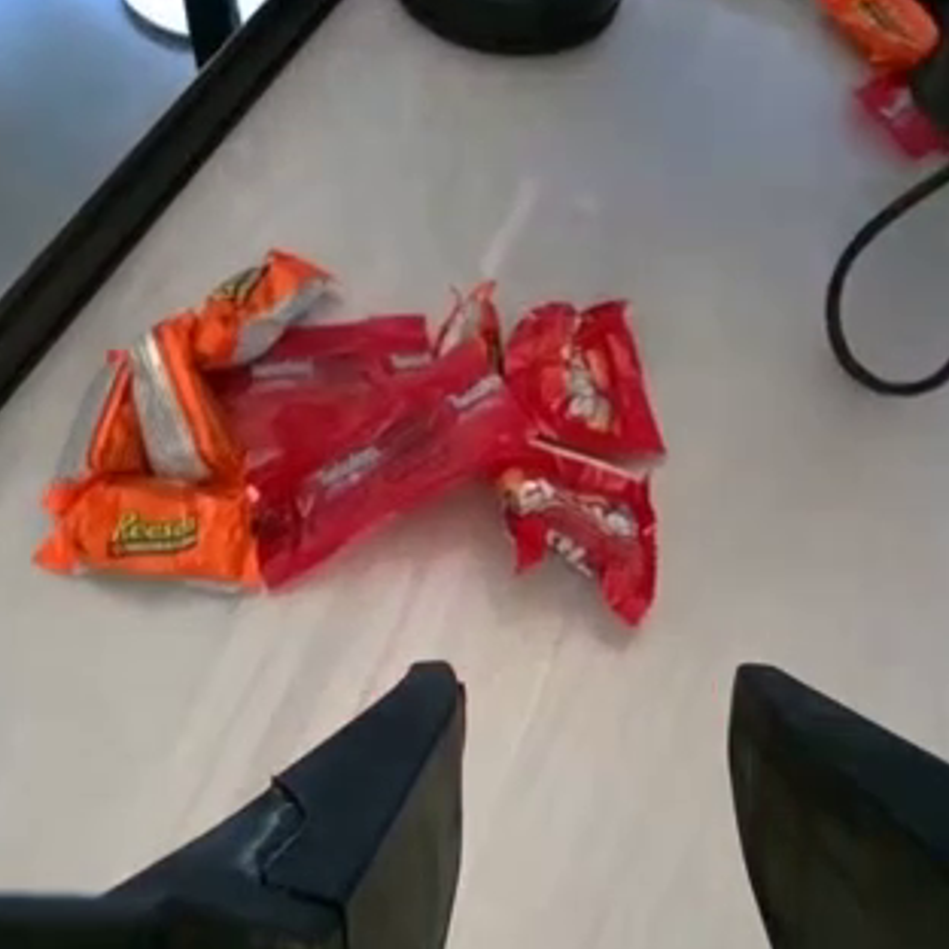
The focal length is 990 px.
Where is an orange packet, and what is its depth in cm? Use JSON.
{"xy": [141, 527], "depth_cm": 35.0}
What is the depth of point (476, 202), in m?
0.463
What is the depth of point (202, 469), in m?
0.361
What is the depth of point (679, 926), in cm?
31.7
